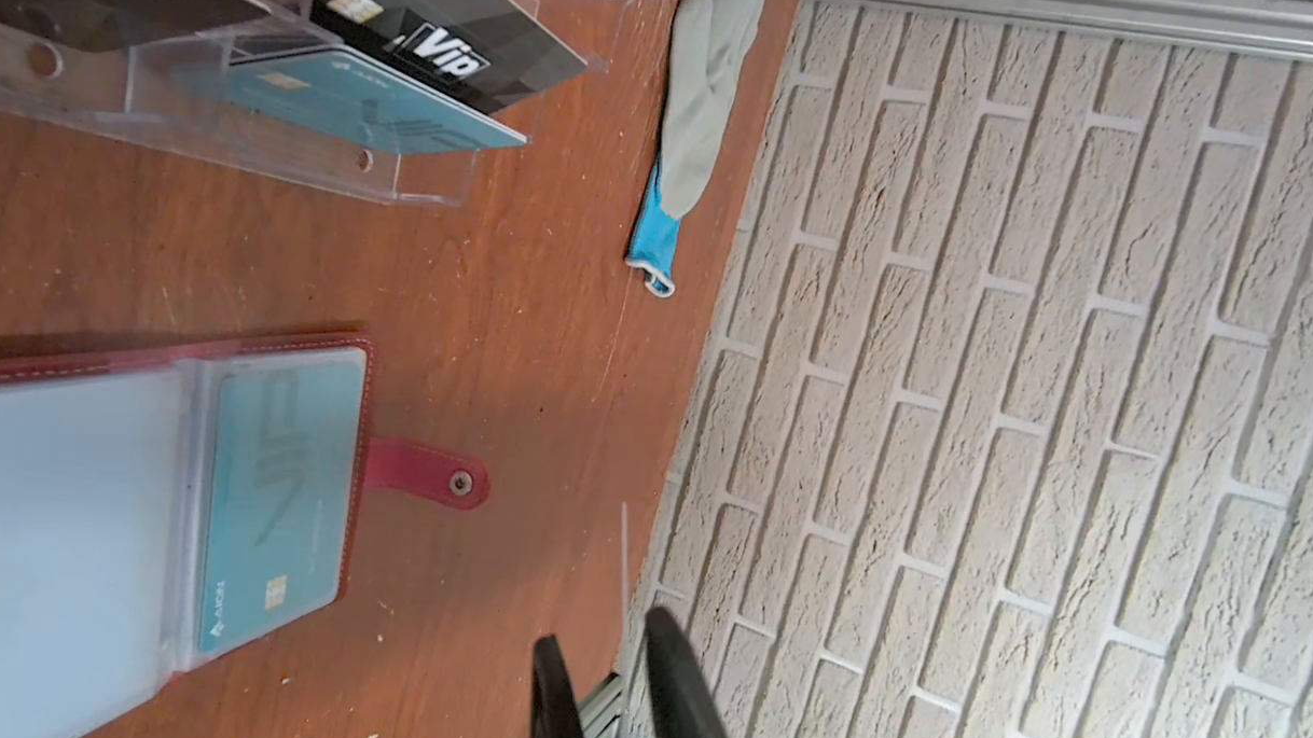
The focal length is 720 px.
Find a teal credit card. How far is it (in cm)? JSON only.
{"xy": [289, 416], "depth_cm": 23.8}
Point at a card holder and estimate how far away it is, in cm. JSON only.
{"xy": [52, 528], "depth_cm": 17.7}
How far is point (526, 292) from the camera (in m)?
0.380
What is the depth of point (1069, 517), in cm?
67.5
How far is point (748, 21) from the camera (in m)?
0.516
